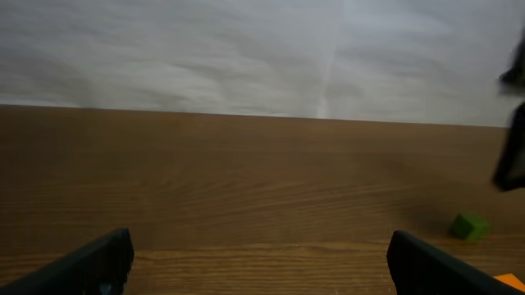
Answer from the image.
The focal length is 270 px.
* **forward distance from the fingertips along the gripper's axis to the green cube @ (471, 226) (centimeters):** 21
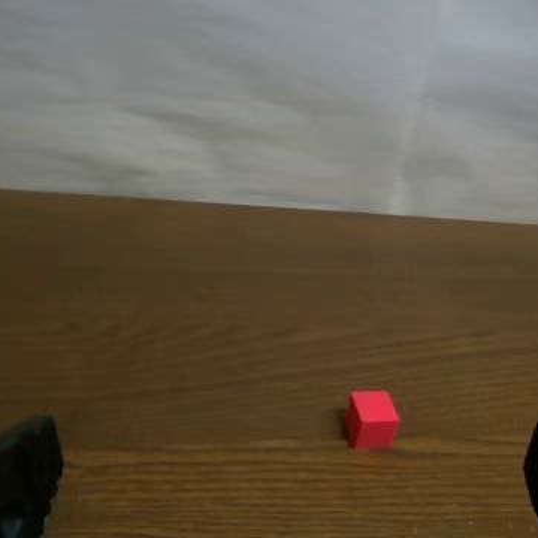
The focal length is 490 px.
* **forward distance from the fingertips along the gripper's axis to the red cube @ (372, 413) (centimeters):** 17
